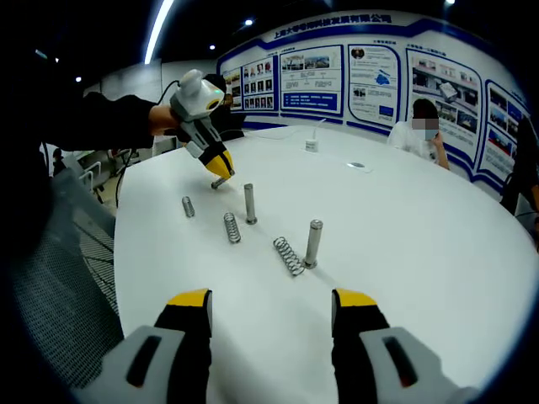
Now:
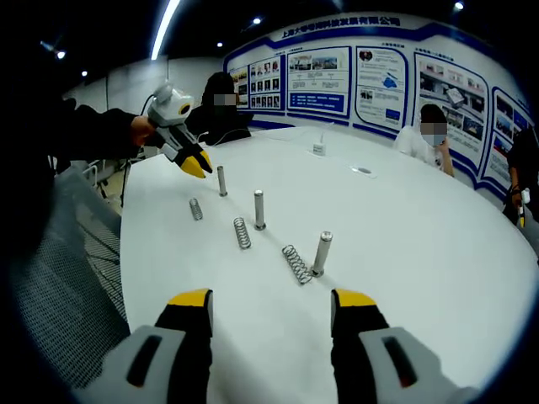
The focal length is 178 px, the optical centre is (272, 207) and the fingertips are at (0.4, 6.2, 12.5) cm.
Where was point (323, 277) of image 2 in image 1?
[317, 269]
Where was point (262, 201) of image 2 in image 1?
[252, 194]
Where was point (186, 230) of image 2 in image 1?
[178, 227]
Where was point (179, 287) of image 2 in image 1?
[176, 286]
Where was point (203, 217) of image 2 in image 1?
[195, 214]
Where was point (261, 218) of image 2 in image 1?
[252, 212]
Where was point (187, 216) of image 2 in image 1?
[180, 214]
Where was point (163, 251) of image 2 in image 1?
[156, 248]
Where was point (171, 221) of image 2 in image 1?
[164, 219]
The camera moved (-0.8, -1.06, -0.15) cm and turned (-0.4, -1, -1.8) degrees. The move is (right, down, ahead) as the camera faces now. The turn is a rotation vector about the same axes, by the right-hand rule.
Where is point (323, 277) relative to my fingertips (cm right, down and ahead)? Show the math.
Same point in image 1: (317, 269)
Lens distortion: small
Without the rotation = (317, 269) rotated by (0.4, 1, 1.8) degrees = (318, 269)
Disparity in y = 269 − 277 = -8 px, too small to triangulate
Depth ≈ 18.2 cm
Right of the camera ≈ 5.7 cm
Down from the camera ≈ 7.8 cm
Offset = (right, down, depth) − fingertips = (5.7, 7.8, 18.2) − (0.4, 6.2, 12.5) = (5.3, 1.6, 5.7) cm
Between the fingers? no
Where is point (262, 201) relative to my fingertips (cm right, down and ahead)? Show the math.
Same point in image 1: (252, 194)
Lens distortion: small
Without the rotation = (252, 194) rotated by (0.4, 1, 1.8) degrees = (256, 192)
Disparity in y = 192 − 201 = -9 px, too small to triangulate
Depth ≈ 23.0 cm
Right of the camera = (x − centre x) × depth ÷ focal length = (262 − 272) × 23.0 ÷ 178 = -1.3 cm
Down from the camera = (y − centre y) × depth ÷ focal length = (201 − 207) × 23.0 ÷ 178 = -0.8 cm
Offset = (right, down, depth) − fingertips = (-1.3, -0.8, 23.0) − (0.4, 6.2, 12.5) = (-1.7, -7.0, 10.5) cm
Between the fingers? no
